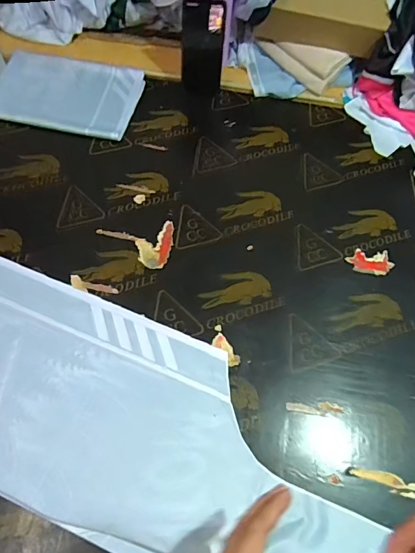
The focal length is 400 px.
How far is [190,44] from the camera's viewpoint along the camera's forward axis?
74.4cm

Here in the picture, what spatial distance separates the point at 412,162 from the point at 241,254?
1.282 ft

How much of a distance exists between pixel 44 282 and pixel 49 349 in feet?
0.342

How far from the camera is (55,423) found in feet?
1.662

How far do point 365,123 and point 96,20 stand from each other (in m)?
0.590

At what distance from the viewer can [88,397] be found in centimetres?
52.6

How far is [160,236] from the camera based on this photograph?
0.652m

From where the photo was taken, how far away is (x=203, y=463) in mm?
494

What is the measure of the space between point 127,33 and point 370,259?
0.714m

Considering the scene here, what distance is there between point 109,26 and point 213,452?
2.794ft

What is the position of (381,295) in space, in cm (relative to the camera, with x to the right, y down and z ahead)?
(26.8, 2.9, 62.1)

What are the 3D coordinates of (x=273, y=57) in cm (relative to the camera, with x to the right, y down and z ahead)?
(13.1, -43.4, 80.7)

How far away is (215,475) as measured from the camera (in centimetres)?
48.6

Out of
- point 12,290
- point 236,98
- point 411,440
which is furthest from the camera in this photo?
point 236,98

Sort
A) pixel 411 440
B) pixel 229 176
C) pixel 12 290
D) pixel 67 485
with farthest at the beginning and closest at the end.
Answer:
pixel 229 176, pixel 12 290, pixel 411 440, pixel 67 485

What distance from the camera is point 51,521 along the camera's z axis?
17.64 inches

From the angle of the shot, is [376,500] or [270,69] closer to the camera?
[376,500]

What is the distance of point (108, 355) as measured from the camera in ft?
1.820

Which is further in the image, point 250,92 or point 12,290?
point 250,92

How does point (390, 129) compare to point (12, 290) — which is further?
point (390, 129)

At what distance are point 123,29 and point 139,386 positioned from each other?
752 millimetres

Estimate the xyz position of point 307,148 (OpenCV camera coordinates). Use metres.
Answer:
(0.189, -0.240, 0.763)

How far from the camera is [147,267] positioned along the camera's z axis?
24.61 inches
